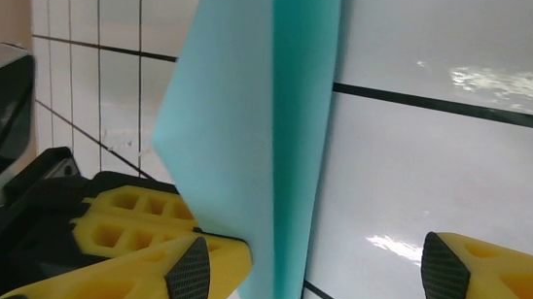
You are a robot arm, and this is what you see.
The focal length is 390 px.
### Up or down, and how much, to bring the fingers in line with the turquoise paper at (241,129) in the wrist camera picture? I need it in cm. Just the number. Use signs: + is down.
-0.5

### Is the turquoise paper at (241,129) to the gripper's left or to its right?
left

### Approach-axis distance from fingertips to the turquoise paper at (241,129), please. I need it in cm. Just the number.
5.4

